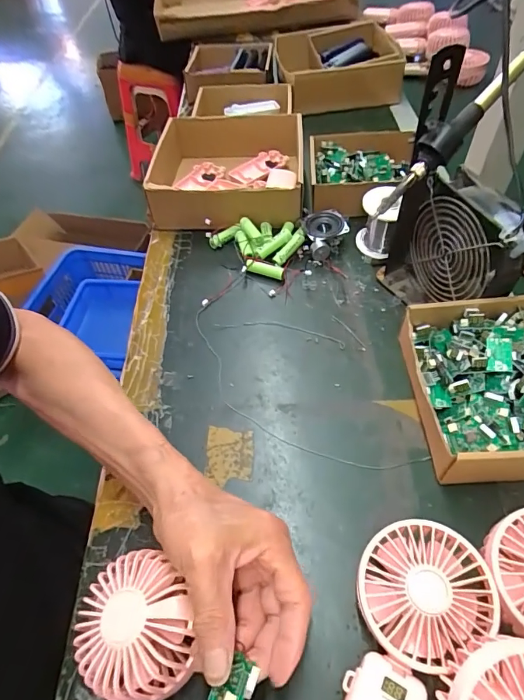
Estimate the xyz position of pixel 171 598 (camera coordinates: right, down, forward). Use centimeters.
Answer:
(-6.0, 16.3, 28.0)

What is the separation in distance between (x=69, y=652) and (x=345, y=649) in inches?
7.93

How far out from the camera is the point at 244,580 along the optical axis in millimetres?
284

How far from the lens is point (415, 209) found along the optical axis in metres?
0.467

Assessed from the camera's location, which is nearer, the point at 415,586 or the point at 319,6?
the point at 415,586

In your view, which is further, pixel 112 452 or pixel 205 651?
pixel 112 452

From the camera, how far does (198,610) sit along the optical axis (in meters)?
0.241

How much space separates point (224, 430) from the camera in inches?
16.13

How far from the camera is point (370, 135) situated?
2.009ft

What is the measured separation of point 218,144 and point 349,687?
693mm

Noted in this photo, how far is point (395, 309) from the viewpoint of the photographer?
48.2 cm

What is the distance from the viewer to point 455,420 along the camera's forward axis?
1.173 ft

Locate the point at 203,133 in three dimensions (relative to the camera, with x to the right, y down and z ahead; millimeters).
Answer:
(-92, -342, 676)

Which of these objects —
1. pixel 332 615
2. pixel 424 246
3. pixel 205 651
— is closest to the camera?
pixel 205 651

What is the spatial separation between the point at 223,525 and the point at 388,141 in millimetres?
578

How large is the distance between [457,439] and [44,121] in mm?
2365

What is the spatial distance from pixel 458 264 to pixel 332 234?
165mm

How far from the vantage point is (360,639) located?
0.306 meters

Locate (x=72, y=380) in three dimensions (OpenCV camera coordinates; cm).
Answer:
(-15.2, 2.4, 34.2)

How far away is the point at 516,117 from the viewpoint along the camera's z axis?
1.373 ft

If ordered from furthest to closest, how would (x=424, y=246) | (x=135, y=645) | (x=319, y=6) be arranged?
1. (x=319, y=6)
2. (x=424, y=246)
3. (x=135, y=645)

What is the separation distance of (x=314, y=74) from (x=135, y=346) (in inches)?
21.25
